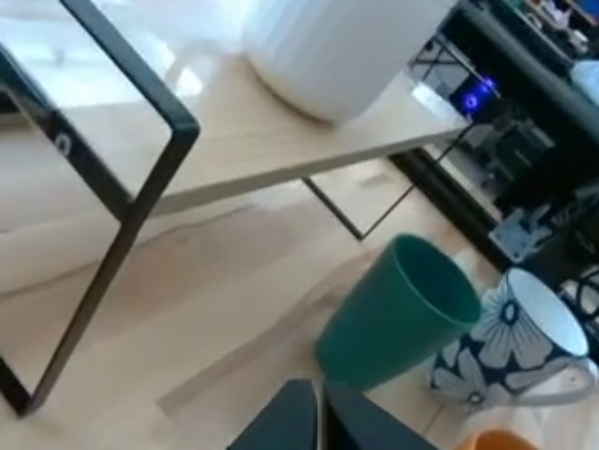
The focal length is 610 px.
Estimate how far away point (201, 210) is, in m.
0.413
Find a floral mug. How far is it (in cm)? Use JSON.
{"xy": [524, 343], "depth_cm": 43.8}
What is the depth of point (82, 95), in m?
0.201
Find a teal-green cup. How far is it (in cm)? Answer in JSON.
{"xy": [410, 309], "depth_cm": 37.2}
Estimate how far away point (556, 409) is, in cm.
52.4
